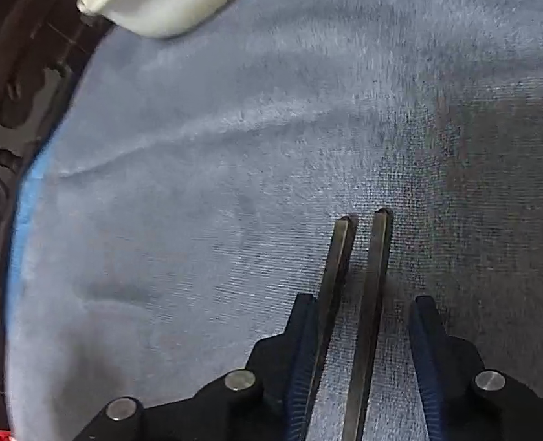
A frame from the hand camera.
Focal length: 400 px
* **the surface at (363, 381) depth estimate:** 13.1 cm
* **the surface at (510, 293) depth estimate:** 10.9 cm
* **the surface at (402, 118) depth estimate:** 15.4 cm
